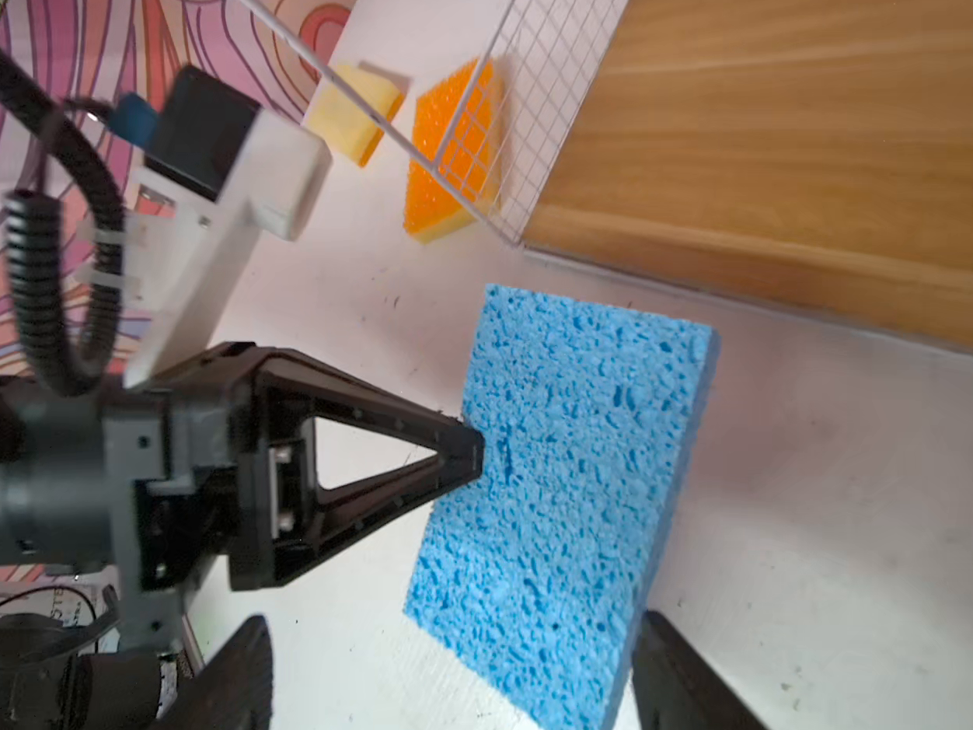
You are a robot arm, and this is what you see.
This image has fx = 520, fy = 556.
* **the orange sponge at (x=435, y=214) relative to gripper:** Left: 0 in, then up: 0 in, then forward: 11 in.
